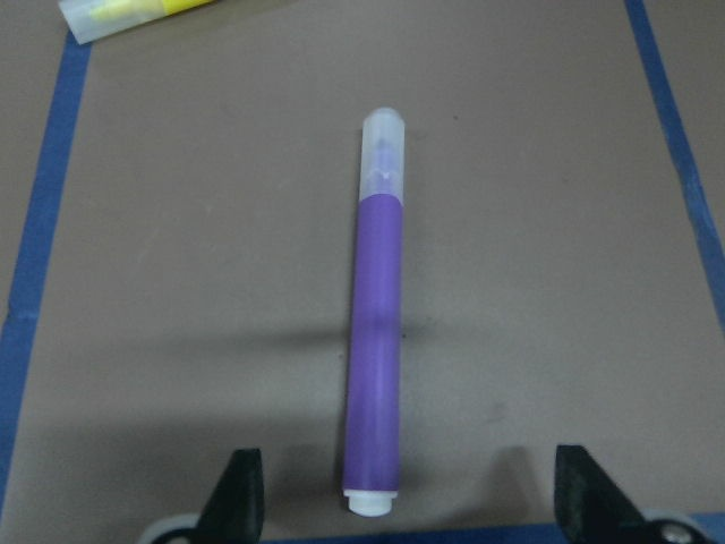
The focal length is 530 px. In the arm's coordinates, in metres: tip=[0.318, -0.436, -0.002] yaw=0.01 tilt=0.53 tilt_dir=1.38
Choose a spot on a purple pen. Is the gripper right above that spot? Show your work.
Purple pen: pixel (376, 375)
Where the gripper would land: (405, 462)
Offset right in the picture ≈ -0.009 m
Offset up in the picture ≈ 0.025 m
Picture right, in the arm's axes = (cos(yaw), sin(yaw)) = (cos(0.01), sin(0.01)) = (1.000, 0.010)
Picture up, in the arm's axes = (-sin(yaw), cos(yaw)) = (-0.010, 1.000)
Move = offset right × picture right + offset up × picture up = -0.009 × (1.000, 0.010) + 0.025 × (-0.010, 1.000) = (-0.009, 0.025) m
New position = tip + move = (0.318, -0.436) + (-0.009, 0.025) = (0.309, -0.411) m
Length of the move = √((-0.009)² + 0.025²) = 0.027 m
Lined up (within 0.02 m)? 0.027 ≥ 0.02, so no
